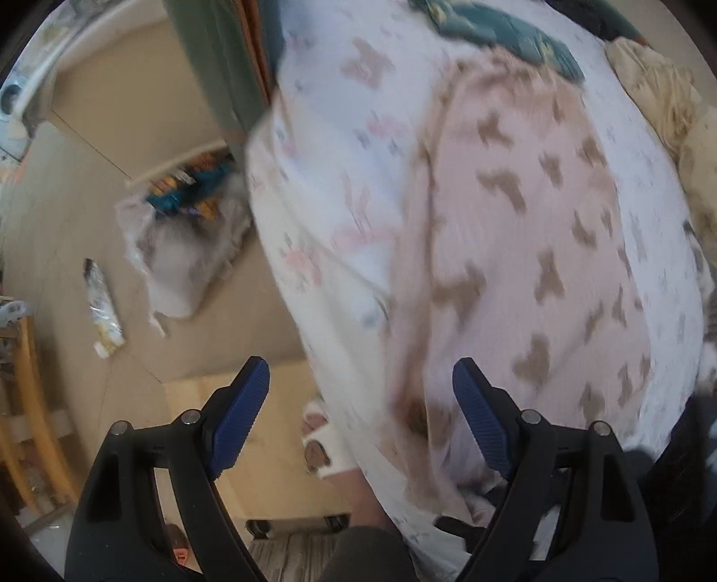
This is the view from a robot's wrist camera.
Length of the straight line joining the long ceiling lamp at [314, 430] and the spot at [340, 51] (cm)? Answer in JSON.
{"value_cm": null}
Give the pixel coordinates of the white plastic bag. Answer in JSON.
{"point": [187, 250]}
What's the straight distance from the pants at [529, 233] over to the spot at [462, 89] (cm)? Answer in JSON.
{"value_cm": 16.5}
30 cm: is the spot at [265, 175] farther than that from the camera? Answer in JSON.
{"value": false}
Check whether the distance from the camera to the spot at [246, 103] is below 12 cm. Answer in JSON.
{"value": false}
